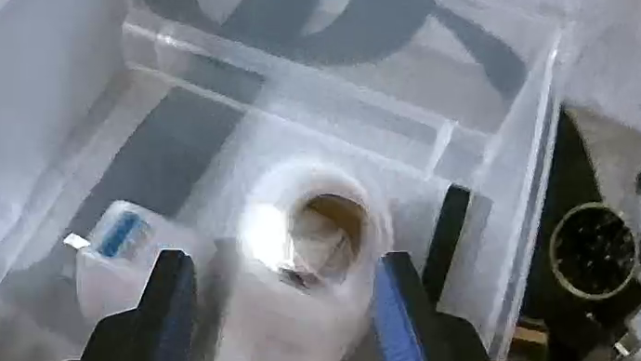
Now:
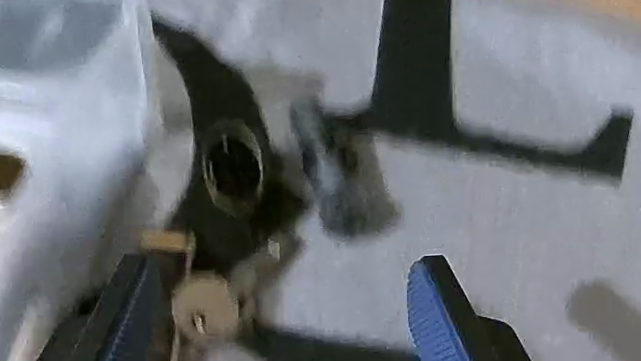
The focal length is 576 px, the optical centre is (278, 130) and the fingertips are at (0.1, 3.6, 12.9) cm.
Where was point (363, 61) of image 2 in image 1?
out of view
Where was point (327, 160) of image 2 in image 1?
out of view
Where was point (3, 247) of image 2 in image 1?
[338, 337]
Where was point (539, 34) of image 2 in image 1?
out of view
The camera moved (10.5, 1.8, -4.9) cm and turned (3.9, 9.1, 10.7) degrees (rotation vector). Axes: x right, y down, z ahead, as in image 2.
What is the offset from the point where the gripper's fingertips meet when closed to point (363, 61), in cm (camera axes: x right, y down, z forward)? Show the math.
Same point in image 1: out of view, so can't triangulate
Estimated depth ≈ 30.3 cm
Right of the camera = (x - centre x) × depth / focal length = (363 - 278) × 30.3 / 576 = 4.5 cm
Down from the camera = (y - centre y) × depth / focal length = (61 - 130) × 30.3 / 576 = -3.6 cm
From the fingertips = (right, down, depth) - fingertips = (4.5, -3.6, 30.3) - (0.1, 3.6, 12.9) = (4.4, -7.2, 17.4) cm
Between the fingers? no
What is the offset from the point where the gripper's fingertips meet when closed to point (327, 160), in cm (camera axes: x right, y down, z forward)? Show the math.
Same point in image 1: out of view, so can't triangulate
Estimated depth ≈ 23.7 cm
Right of the camera = (x - centre x) × depth / focal length = (327 - 278) × 23.7 / 576 = 2.0 cm
Down from the camera = (y - centre y) × depth / focal length = (160 - 130) × 23.7 / 576 = 1.2 cm
From the fingertips = (right, down, depth) - fingertips = (2.0, 1.2, 23.7) - (0.1, 3.6, 12.9) = (1.9, -2.4, 10.8) cm
Between the fingers? no
